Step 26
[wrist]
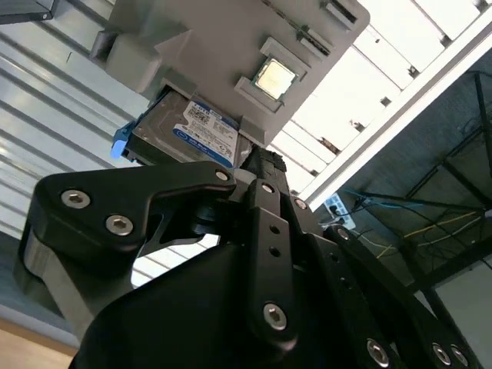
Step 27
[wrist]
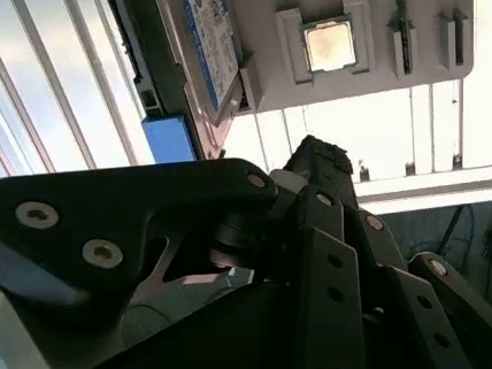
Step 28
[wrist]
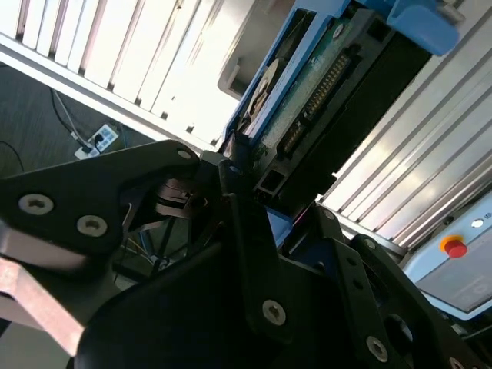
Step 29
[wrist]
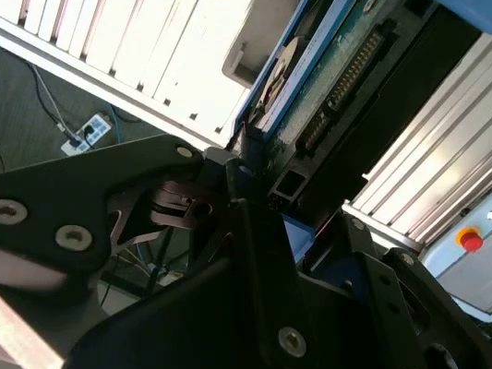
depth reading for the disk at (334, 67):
11 cm
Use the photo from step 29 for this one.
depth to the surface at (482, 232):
54 cm
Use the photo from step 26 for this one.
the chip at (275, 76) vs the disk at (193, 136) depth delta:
6 cm
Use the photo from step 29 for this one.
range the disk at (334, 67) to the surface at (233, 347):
9 cm
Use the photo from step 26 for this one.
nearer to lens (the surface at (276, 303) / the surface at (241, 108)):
the surface at (276, 303)
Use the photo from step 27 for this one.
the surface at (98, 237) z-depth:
8 cm
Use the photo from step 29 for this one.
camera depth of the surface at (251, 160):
13 cm
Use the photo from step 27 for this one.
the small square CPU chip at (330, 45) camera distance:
32 cm
